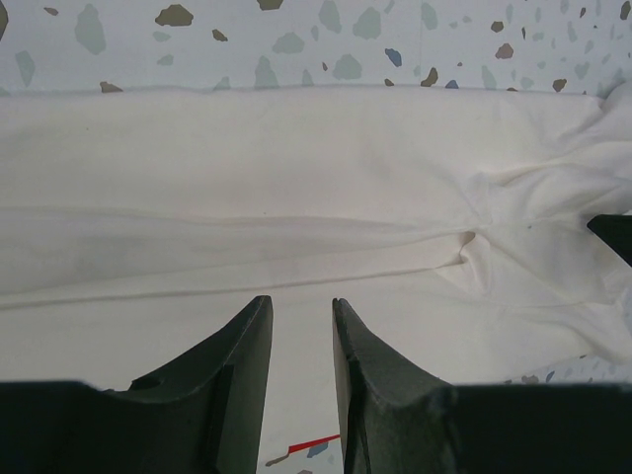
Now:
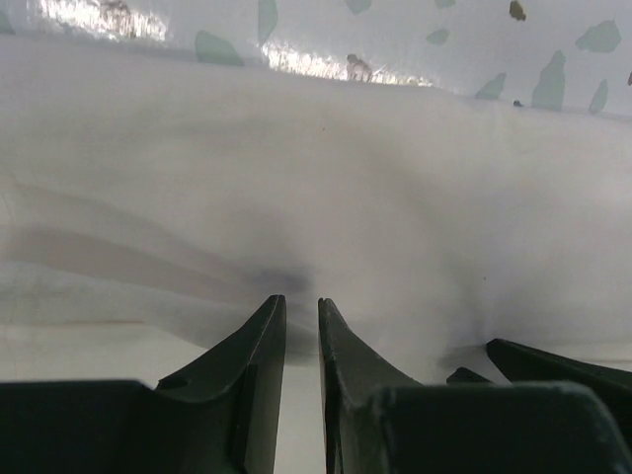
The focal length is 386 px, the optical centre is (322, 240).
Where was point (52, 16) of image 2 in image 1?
out of view
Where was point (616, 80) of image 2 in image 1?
[313, 63]
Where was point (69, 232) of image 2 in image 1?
out of view
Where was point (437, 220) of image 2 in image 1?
[217, 184]
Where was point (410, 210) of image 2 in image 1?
[192, 181]
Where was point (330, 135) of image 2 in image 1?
[106, 138]
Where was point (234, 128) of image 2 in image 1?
[26, 147]
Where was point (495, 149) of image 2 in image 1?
[241, 125]
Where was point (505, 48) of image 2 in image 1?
[219, 56]
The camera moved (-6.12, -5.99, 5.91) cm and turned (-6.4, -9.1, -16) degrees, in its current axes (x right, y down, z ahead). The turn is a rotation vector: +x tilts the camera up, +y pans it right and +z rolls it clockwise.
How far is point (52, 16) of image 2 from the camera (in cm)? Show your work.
Match in image 1: out of view, so can't triangulate
Depth by eye: about 11.3 cm
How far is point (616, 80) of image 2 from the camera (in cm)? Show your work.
Match in image 1: (313, 63)
Lens distortion: small
Corrected for the turn = (313, 63) rotated by (6.4, 9.1, 16) degrees = (435, 18)
Shift in x = 435 - 616 = -181 px
Pixels from centre = 435 - 322 = 113 px
Depth = (focal length * move right - pixels from centre * move ahead) / shift = (386 * (-6.12) - 113 * 5.91) / (-181) = (-2362.32 - 667.83) / (-181) = -3030.15 / (-181) = 16.7 cm
